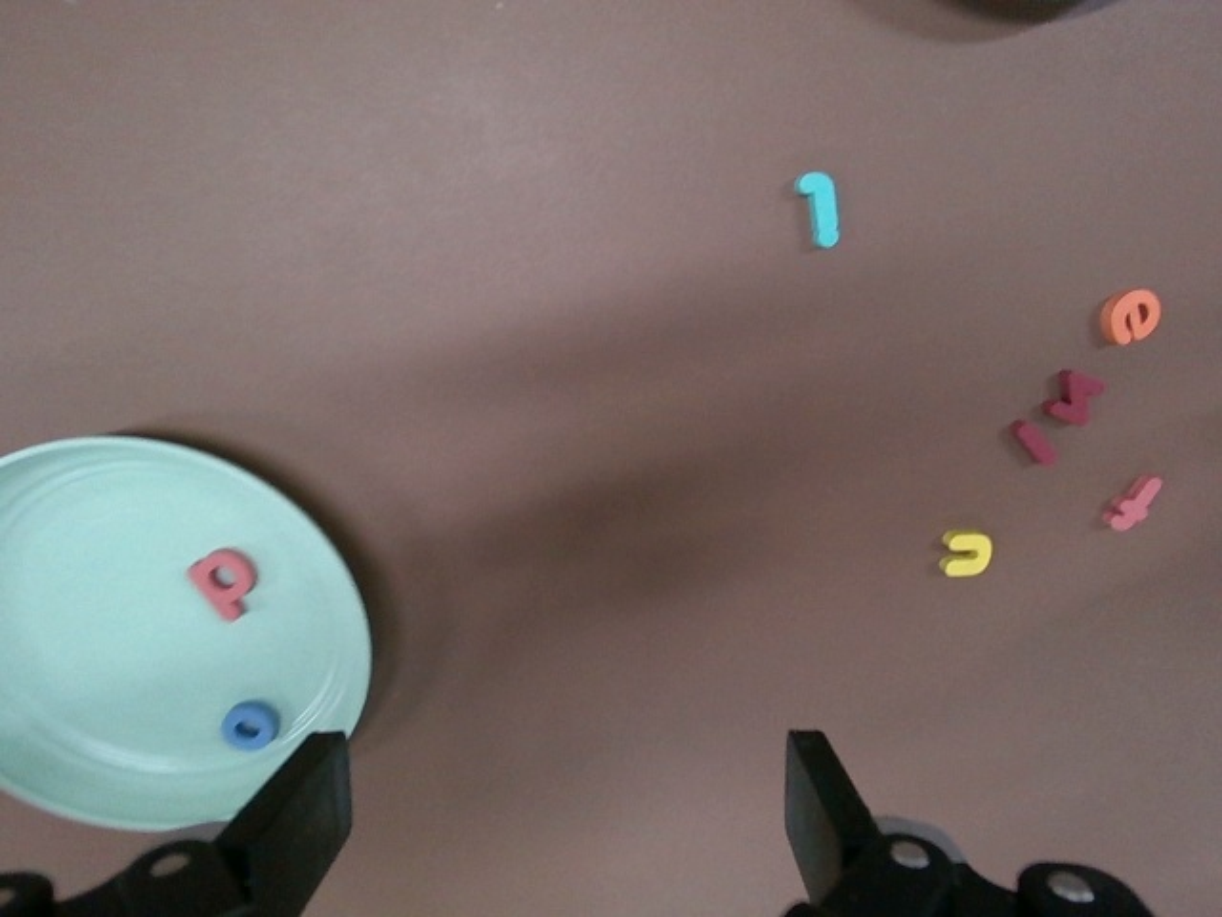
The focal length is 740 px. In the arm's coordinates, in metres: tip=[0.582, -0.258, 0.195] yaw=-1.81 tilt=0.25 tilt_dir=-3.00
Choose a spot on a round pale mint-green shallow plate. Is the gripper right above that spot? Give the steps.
Round pale mint-green shallow plate: at (125, 669)
Where the gripper would land: (554, 467)
Error right in the picture ≈ -0.211 m
Error up in the picture ≈ -0.089 m
Picture right, in the arm's axes = (cos(yaw), sin(yaw)) = (cos(-1.81), sin(-1.81)) = (-0.237, -0.972)
Picture up, in the arm's axes = (-sin(yaw), cos(yaw)) = (0.972, -0.237)
Move = error right × picture right + error up × picture up = -0.211 × (-0.237, -0.972) + (-0.089) × (0.972, -0.237) = (-0.037, 0.226) m
Target = tip + move = (0.582, -0.258) + (-0.037, 0.226) = (0.545, -0.032) m
Length of the move = √((-0.037)² + 0.226²) = 0.229 m
Lined up (within 0.02 m)? 0.229 ≥ 0.02, so no
